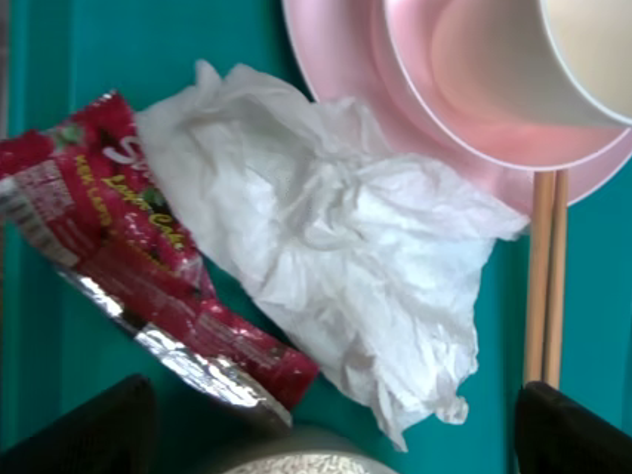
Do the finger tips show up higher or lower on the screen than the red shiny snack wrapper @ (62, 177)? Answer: lower
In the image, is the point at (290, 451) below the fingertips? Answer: yes
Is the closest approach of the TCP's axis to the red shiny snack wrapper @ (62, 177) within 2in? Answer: no
